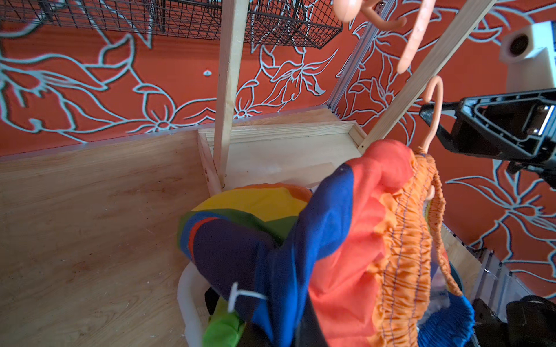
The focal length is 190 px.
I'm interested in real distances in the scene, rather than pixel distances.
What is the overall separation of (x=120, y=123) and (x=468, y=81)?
36.21 inches

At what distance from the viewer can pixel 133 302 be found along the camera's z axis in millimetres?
292

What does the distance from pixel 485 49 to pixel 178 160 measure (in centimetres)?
83.4

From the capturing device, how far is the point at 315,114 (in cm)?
79.1

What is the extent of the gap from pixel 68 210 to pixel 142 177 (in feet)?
0.385

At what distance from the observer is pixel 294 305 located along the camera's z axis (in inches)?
2.66

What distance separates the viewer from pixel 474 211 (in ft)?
2.003

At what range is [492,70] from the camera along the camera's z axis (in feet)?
1.688

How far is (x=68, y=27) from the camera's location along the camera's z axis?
0.309 m

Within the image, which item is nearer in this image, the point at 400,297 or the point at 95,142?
the point at 400,297

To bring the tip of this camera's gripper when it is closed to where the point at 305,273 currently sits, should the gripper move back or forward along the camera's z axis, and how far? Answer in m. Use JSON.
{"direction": "back", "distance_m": 0.020}

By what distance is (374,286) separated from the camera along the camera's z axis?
0.112m

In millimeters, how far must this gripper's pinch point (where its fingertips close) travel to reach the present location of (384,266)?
71

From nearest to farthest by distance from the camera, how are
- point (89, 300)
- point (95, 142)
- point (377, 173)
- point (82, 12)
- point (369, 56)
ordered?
point (377, 173) → point (89, 300) → point (82, 12) → point (95, 142) → point (369, 56)

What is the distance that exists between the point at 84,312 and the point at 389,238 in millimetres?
401

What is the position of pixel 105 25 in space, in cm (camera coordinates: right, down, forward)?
(-29.7, -22.6, 32.8)

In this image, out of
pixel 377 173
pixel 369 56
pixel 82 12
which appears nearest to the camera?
pixel 377 173

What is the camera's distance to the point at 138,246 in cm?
33.6

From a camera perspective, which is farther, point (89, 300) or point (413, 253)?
point (89, 300)

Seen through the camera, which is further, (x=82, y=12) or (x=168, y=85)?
(x=168, y=85)

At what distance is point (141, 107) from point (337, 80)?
70.2 cm

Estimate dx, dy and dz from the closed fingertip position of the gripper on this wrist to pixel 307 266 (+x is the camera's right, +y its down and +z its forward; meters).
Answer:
(0.010, -0.014, -0.018)

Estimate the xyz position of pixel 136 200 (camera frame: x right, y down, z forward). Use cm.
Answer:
(-28.3, 6.0, 38.0)

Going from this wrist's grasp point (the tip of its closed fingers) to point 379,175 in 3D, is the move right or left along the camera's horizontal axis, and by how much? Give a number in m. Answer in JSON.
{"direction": "right", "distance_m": 0.060}

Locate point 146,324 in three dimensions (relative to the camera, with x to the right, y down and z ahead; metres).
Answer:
(-0.196, 0.214, 0.283)

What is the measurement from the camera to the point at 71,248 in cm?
30.7

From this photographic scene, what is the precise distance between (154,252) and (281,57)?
0.551 metres
